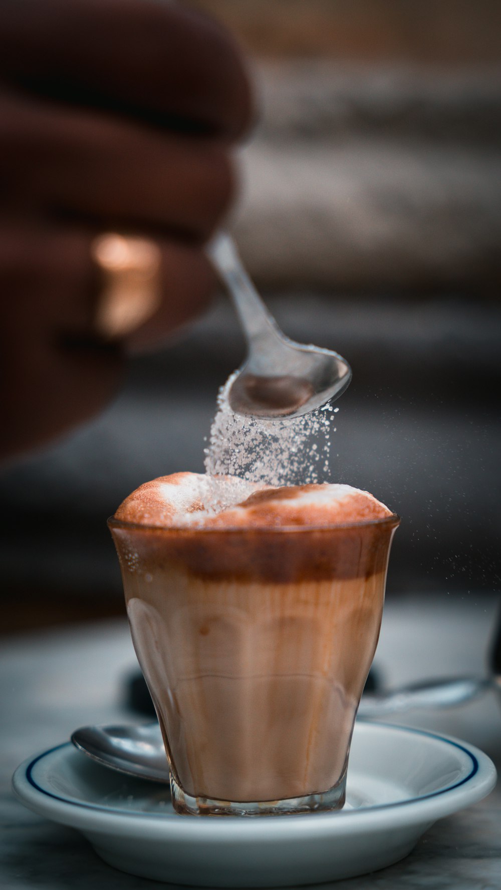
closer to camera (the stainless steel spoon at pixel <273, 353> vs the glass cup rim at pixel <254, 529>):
The glass cup rim.
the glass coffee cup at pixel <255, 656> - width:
7.3 centimeters.
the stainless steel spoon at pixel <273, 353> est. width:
2.8 centimeters.
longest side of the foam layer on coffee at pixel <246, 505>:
6.9 centimeters.
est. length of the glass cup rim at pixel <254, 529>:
7.1 centimeters.
